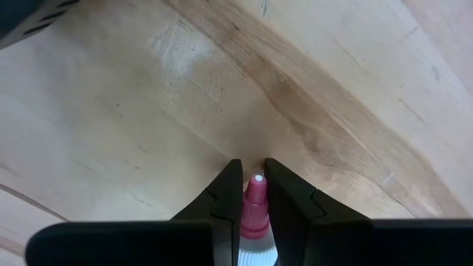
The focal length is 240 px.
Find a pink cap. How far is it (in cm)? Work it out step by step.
Location: (255, 219)
Opposite edges: (253, 239), (259, 175)
Span in pixels = sqrt((259 - 253)^2 + (239 - 175)^2) = 64 px
True span ≈ 2.9 cm
Depth = focal length * true span / span in pixels = 240 * 2.9 / 64 = 10.9 cm
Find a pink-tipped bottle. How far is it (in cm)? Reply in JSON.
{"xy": [259, 252], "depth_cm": 11.2}
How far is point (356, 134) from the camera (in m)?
0.11
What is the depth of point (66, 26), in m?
0.09
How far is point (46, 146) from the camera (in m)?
0.11
